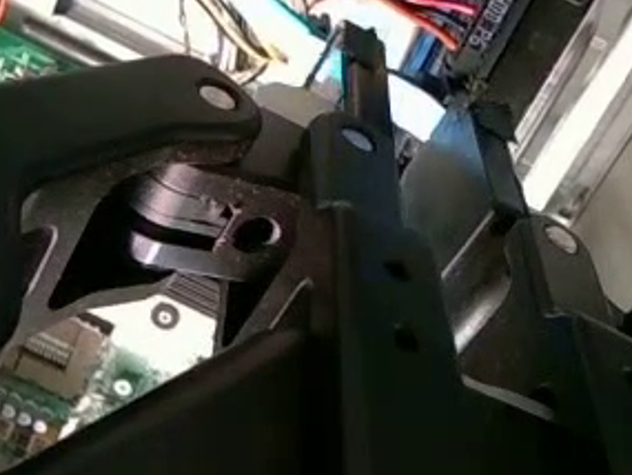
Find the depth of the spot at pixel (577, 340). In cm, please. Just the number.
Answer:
9.7
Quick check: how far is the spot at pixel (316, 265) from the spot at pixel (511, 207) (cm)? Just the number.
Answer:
4.3
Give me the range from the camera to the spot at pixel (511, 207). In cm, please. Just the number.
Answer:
12.7
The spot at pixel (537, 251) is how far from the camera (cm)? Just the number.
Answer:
11.9
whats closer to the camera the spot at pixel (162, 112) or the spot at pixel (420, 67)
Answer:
spot at pixel (162, 112)
